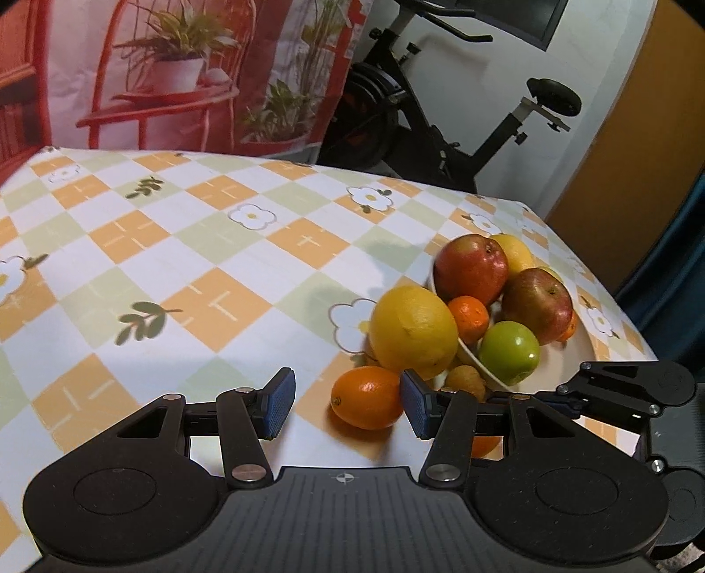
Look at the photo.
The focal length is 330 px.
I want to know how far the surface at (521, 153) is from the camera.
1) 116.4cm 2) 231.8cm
1) 116.4cm
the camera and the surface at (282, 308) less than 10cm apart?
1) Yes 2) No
2) No
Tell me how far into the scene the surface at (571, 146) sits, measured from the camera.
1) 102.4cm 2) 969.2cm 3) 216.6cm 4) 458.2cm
1) 102.4cm
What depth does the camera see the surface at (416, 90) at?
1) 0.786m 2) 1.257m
2) 1.257m
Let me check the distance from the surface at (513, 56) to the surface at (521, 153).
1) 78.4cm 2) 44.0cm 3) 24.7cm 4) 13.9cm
2) 44.0cm
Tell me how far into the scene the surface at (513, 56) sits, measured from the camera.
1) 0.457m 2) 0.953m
2) 0.953m
